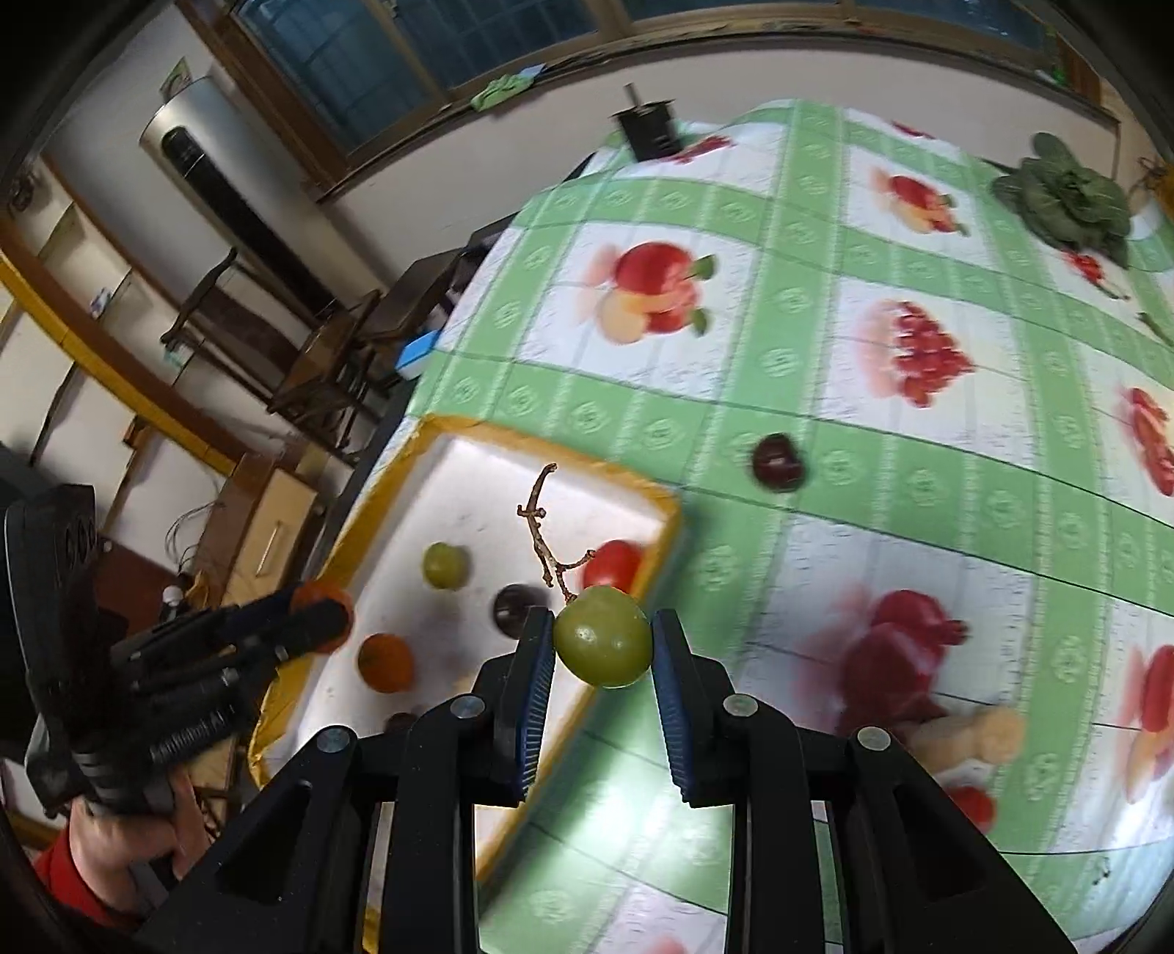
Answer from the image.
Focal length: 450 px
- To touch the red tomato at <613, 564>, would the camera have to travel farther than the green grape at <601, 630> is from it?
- yes
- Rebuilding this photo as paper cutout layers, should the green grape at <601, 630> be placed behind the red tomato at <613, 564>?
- no
